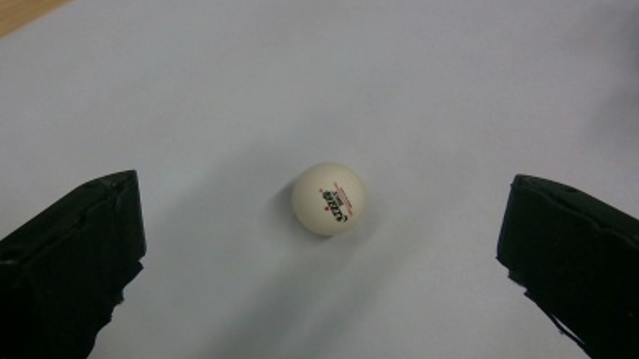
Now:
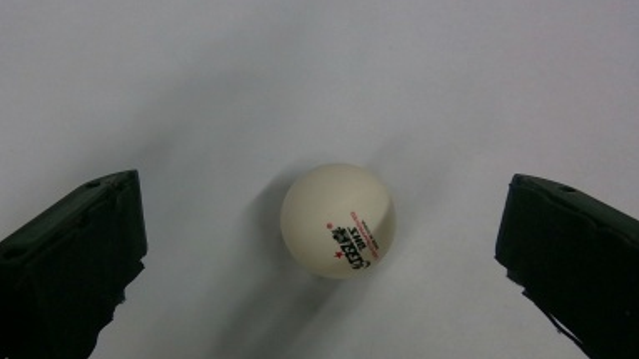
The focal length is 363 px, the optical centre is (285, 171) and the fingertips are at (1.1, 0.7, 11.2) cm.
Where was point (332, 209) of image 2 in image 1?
[322, 182]
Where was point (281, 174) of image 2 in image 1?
[294, 178]
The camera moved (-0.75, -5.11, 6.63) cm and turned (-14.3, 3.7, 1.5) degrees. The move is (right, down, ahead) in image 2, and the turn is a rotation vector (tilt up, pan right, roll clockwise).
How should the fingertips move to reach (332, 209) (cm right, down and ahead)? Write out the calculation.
In image 1: (322, 182)
Lens distortion: small
Without the rotation = (322, 182) rotated by (14.3, -3.7, -1.5) degrees = (298, 90)
Disparity in y = 90 - 209 = -119 px
Pixels from centre = 90 - 171 = -81 px
Depth = (focal length * move down - pixels from centre * move ahead) / disparity = (363 * (-5.11) - (-81) * 6.63) / (-119) = (-1854.93 - (-537.03)) / (-119) = -1317.9 / (-119) = 11.1 cm
Right of the camera = (x - centre x) * depth / focal length = (332 - 285) * 11.1 / 363 = 1.4 cm
Down from the camera = (y - centre y) * depth / focal length = (209 - 171) * 11.1 / 363 = 1.2 cm
Offset = (right, down, depth) - fingertips = (1.4, 1.2, 11.1) - (1.1, 0.7, 11.2) = (0.3, 0.5, -0.1) cm
Would closing now pinch that exact spot? yes
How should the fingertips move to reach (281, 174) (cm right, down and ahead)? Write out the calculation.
In image 1: (294, 178)
Lens distortion: small
Without the rotation = (294, 178) rotated by (14.3, -3.7, -1.5) degrees = (269, 86)
Disparity in y = 86 - 174 = -88 px
Pixels from centre = 86 - 171 = -85 px
Depth = (focal length * move down - pixels from centre * move ahead) / disparity = (363 * (-5.11) - (-85) * 6.63) / (-88) = (-1854.93 - (-563.55)) / (-88) = -1291.38 / (-88) = 14.7 cm
Right of the camera = (x - centre x) * depth / focal length = (281 - 285) * 14.7 / 363 = -0.2 cm
Down from the camera = (y - centre y) * depth / focal length = (174 - 171) * 14.7 / 363 = 0.1 cm
Offset = (right, down, depth) - fingertips = (-0.2, 0.1, 14.7) - (1.1, 0.7, 11.2) = (-1.3, -0.6, 3.5) cm
Would closing now pinch that exact spot? no
